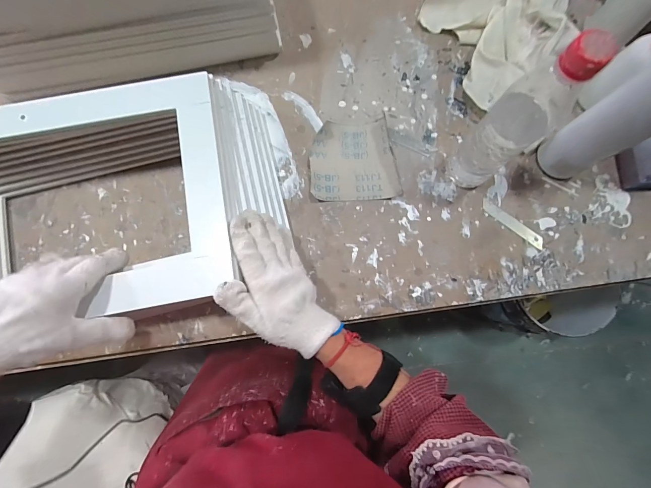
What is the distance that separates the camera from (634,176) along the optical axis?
432mm

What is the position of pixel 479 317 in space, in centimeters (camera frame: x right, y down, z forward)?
(59.7, 28.6, 118.3)

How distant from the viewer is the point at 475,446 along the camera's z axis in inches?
10.48

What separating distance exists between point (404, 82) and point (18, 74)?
57.0 centimetres

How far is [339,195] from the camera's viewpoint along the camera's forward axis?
0.44 meters

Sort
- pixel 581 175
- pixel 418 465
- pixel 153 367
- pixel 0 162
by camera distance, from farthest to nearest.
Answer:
1. pixel 153 367
2. pixel 581 175
3. pixel 0 162
4. pixel 418 465

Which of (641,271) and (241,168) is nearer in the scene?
(241,168)

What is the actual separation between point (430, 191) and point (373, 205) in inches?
3.41

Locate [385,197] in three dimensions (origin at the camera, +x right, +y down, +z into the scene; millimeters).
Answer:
(87, -66, 438)

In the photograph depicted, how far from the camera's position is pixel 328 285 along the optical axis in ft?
1.39

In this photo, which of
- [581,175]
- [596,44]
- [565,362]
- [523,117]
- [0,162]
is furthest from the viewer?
[565,362]

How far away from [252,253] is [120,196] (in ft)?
0.88

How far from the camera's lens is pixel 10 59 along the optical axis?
419 millimetres

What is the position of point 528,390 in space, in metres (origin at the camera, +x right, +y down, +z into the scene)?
(0.787, 0.567, 1.181)

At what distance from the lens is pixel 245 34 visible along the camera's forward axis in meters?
0.44

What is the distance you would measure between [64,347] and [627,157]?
731 mm

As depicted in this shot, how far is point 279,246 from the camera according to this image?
1.175ft

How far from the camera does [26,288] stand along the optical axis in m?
0.26

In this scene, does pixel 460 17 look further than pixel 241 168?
Yes

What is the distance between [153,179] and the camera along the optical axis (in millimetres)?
450

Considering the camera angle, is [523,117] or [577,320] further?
[577,320]

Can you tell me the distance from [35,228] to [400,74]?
0.59 metres

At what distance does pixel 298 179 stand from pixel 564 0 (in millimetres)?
490
